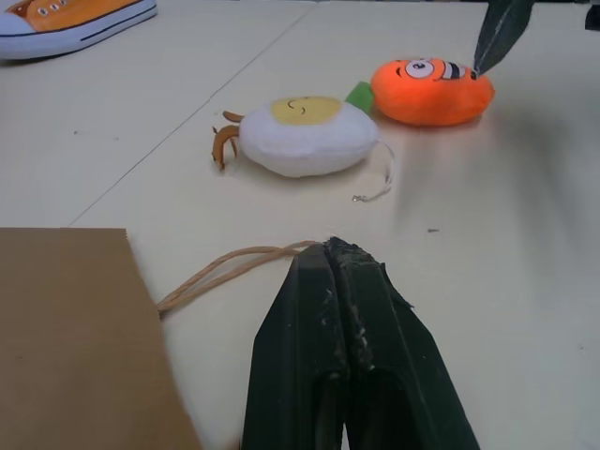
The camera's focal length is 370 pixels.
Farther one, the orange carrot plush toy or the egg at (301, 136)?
The orange carrot plush toy is farther.
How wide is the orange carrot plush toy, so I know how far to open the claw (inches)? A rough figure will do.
I'd say 2 inches.
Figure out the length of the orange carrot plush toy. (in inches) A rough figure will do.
3 inches.
